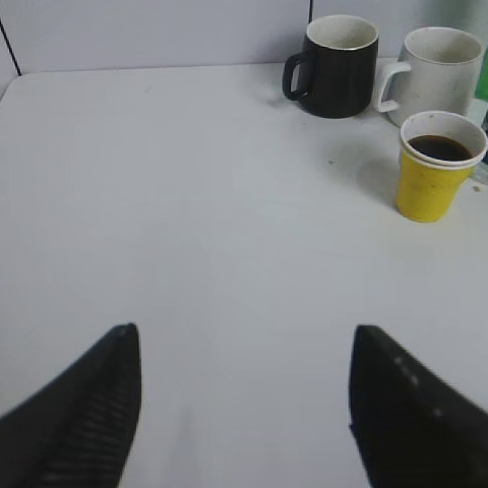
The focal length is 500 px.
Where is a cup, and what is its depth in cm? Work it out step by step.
Pixel: (338, 58)
Edge pixels: (288, 58), (374, 72)
Size in the image = sqrt((374 - 288)**2 + (72 - 58)**2) = 87 px
True size ~ 9.8 cm
Distance from the camera = focal length * true size / size in the image = 500 * 9.8 / 87 = 56.3 cm
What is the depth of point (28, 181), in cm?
52.6
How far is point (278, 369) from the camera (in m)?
0.374
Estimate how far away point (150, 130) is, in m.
0.583
